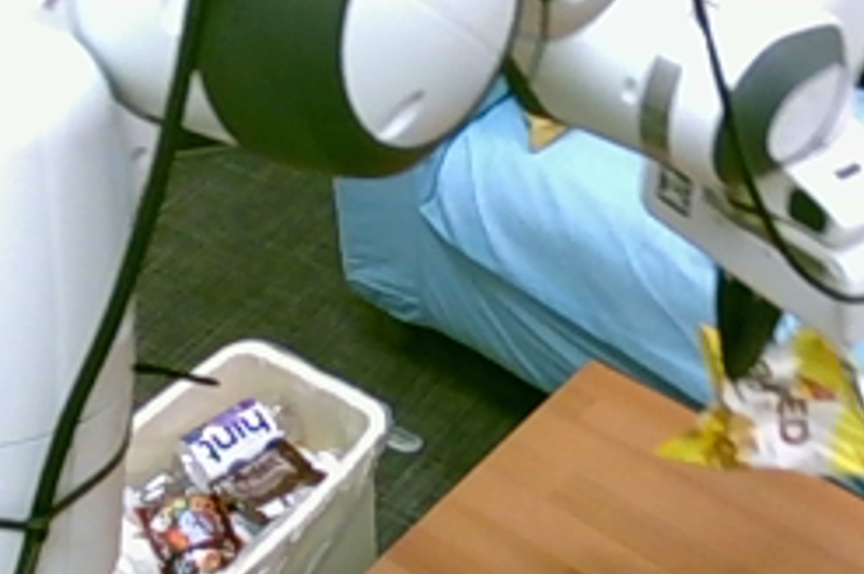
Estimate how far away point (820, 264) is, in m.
0.841
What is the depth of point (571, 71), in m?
0.745
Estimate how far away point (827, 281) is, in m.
0.839
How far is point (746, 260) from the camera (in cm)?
89.6
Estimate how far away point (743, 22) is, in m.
0.702
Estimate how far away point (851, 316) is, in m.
0.830
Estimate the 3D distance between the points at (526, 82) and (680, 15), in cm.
9.6
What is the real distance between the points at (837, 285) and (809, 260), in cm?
2.9
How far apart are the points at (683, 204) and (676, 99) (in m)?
0.220
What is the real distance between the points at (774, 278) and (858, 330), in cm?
6.9
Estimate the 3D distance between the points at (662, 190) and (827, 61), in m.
0.235
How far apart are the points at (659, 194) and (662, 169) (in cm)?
2.0
